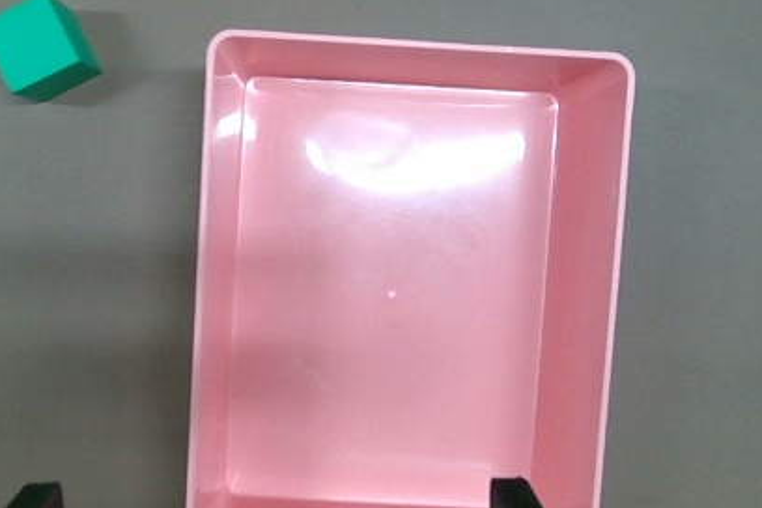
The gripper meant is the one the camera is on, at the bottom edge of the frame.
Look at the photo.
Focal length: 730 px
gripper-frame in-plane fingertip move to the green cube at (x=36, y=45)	left 17cm; up 14cm
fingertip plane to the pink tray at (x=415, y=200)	35cm
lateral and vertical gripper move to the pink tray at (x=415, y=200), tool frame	right 8cm; up 4cm
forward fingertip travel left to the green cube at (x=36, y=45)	30cm
